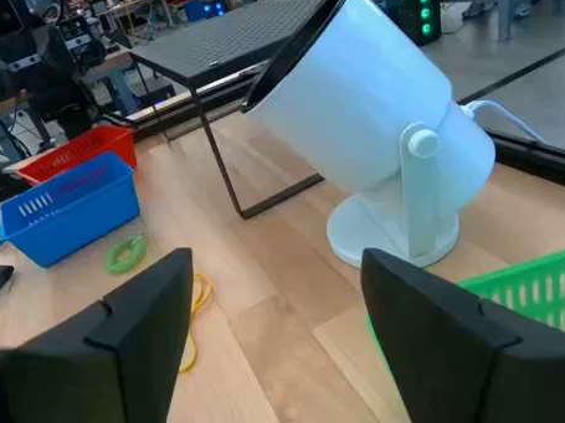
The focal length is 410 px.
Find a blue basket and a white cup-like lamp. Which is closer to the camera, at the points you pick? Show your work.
Blue basket: pixel (56, 217), depth ≈ 42.5 cm
White cup-like lamp: pixel (352, 93), depth ≈ 22.6 cm
Compare the depths: 22.6 < 42.5
Closer: white cup-like lamp
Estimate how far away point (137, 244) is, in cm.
43.5
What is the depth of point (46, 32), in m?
0.48
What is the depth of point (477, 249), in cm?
29.5
